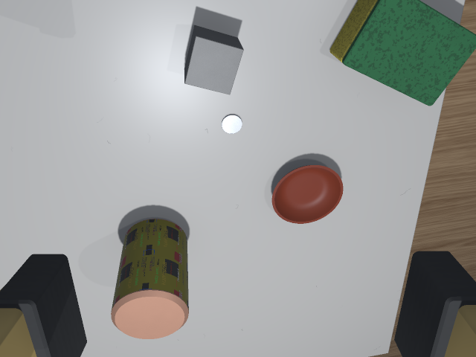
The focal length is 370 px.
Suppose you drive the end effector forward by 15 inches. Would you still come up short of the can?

No.

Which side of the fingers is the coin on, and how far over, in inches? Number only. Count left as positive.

0.3

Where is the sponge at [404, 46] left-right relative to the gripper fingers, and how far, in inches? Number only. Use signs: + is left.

-5.5

